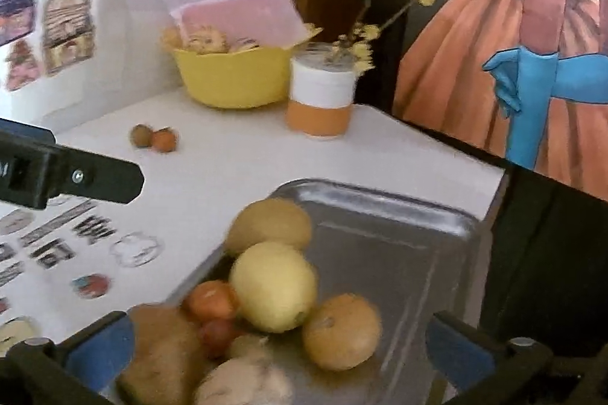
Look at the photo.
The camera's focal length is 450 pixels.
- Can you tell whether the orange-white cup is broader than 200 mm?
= no
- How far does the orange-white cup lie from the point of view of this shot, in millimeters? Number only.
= 521
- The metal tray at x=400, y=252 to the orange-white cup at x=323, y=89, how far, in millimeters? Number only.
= 238
